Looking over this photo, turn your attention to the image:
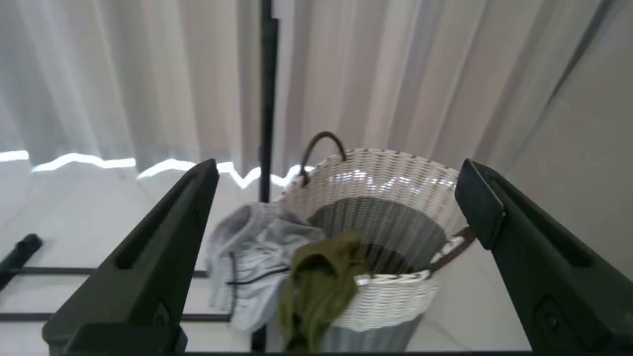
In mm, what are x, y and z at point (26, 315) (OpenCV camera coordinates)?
(-714, 337, 790)

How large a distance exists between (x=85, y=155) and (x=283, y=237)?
4.201 feet

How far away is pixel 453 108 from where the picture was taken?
1.277 m

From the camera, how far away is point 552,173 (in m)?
1.050

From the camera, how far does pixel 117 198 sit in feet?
3.855

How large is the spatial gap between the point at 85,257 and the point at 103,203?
0.818ft

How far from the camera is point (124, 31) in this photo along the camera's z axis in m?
1.089

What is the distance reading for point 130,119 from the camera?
1250 millimetres

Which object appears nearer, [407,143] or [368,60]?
[368,60]

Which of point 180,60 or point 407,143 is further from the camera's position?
point 407,143

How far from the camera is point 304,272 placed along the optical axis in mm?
456

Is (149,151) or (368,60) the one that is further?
(149,151)

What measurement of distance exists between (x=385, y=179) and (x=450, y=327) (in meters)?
0.487

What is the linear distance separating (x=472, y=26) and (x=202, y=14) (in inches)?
36.29

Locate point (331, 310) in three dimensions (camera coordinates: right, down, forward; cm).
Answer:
(2.5, 18.1, 44.8)

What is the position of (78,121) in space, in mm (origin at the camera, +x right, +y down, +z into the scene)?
(-969, -244, 1309)

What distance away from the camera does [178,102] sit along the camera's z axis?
4.146 ft

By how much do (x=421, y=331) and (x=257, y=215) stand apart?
0.674 meters

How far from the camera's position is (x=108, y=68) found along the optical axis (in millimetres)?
1179

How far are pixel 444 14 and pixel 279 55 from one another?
1.898 feet

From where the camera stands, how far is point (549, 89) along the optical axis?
1.262 m
